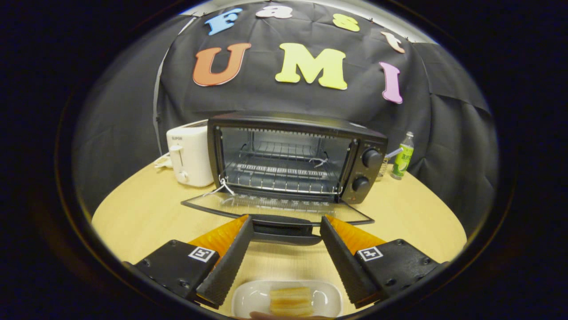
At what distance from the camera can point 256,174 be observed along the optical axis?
1.037ft

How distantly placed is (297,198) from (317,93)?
21.28 inches

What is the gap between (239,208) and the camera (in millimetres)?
263

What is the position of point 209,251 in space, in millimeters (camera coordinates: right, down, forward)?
(-48, 61, 66)

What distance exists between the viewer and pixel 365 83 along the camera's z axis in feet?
1.760

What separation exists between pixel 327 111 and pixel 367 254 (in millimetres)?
647

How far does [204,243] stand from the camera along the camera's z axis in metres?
0.080

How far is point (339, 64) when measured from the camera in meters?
0.514

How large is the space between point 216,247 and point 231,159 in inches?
9.46

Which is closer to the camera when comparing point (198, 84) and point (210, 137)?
point (210, 137)

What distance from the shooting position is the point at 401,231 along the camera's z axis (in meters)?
0.206

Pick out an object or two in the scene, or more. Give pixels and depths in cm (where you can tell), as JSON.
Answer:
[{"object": "white oblong dish", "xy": [249, 298]}, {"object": "wire rack", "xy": [279, 173]}, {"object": "green bottle", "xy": [403, 157], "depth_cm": 39.8}, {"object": "white boxy toaster", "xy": [188, 155], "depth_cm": 26.1}, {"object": "food", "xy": [290, 301]}, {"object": "toaster oven", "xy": [294, 155], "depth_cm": 42.1}]

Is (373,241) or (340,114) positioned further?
(340,114)

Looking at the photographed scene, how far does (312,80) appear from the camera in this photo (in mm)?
547

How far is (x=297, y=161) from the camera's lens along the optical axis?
15.62 inches

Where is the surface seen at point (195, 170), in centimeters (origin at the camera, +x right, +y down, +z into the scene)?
(-20.6, 1.0, 27.9)

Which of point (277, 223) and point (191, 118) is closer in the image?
point (277, 223)

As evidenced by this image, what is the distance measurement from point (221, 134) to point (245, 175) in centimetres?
12.0
